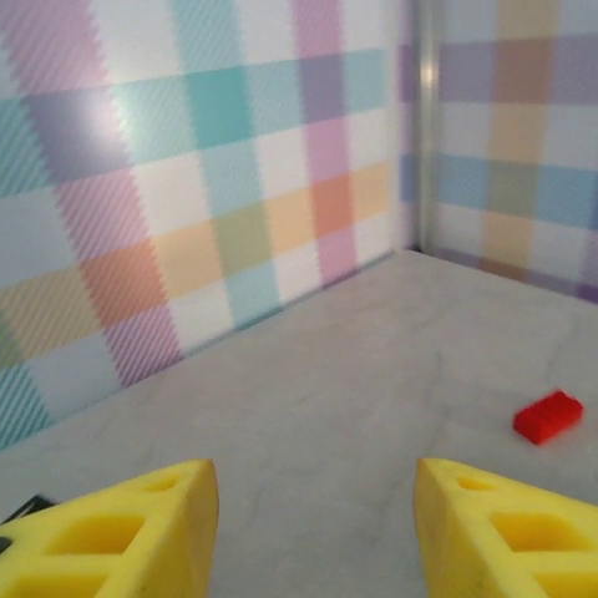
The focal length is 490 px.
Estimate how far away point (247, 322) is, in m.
0.731
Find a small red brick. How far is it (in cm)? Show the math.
Location: (546, 417)
Endpoints: (519, 435), (578, 400)
Apparent size = √((578 − 519)² + (435 − 400)²) = 69 px
Physical size ≈ 7.0 cm
Depth = focal length × physical size / apparent size = 490 × 7.0 / 69 = 49.7 cm
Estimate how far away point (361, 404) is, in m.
0.542
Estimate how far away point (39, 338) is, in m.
0.541
